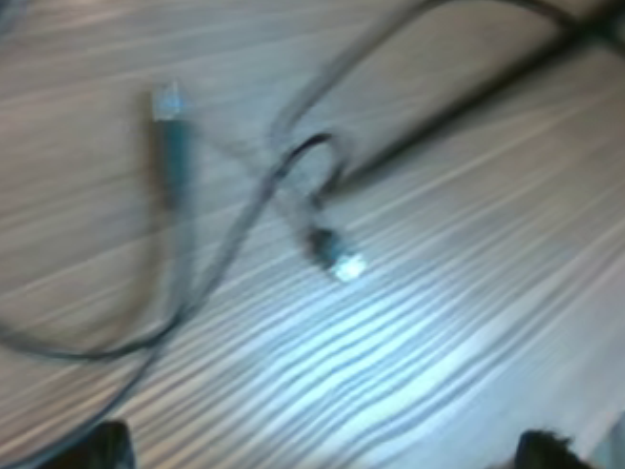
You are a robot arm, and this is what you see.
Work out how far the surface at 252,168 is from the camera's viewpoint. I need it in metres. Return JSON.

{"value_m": 0.280}

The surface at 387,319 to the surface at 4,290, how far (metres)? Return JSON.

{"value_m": 0.194}

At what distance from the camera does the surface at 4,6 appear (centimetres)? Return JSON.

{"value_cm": 21.4}

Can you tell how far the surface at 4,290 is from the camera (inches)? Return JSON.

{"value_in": 8.7}

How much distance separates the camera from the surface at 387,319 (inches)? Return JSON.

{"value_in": 13.4}

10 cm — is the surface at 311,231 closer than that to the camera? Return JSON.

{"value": false}

